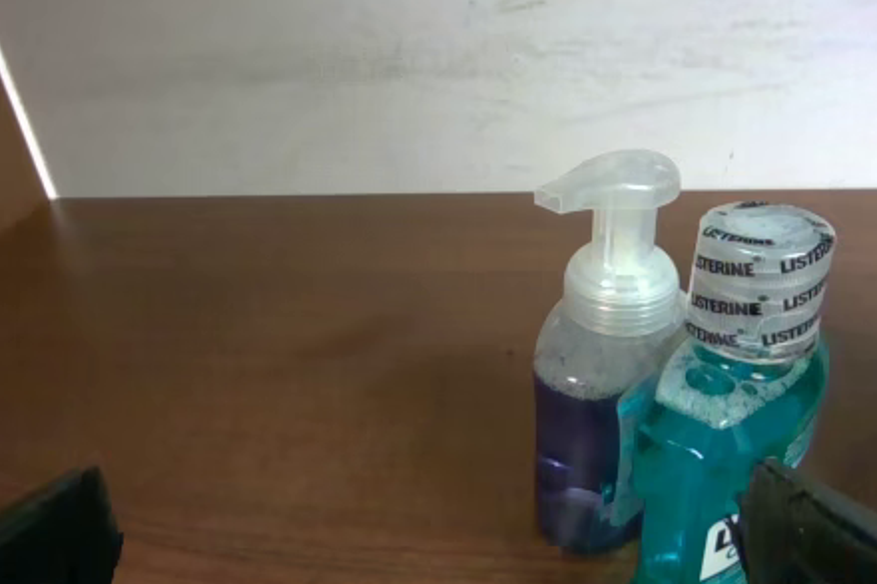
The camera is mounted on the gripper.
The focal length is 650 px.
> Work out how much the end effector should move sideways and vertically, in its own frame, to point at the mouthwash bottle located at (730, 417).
Right 3.0 in, down 1.3 in.
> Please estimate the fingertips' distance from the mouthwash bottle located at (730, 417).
About 4.0 in.
